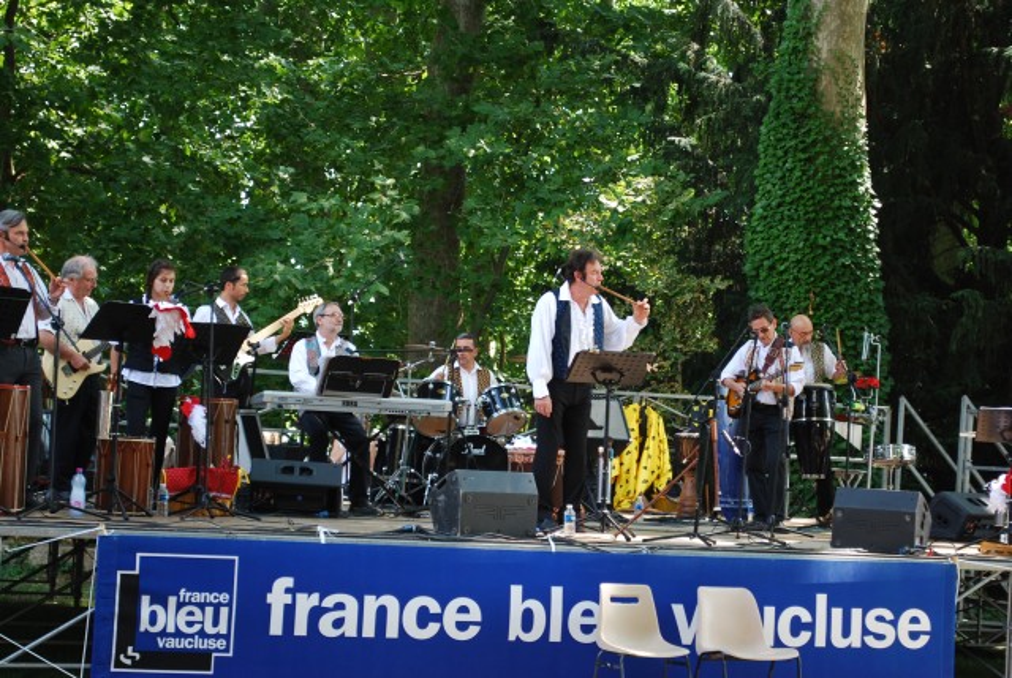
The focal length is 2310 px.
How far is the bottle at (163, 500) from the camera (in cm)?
1460.0
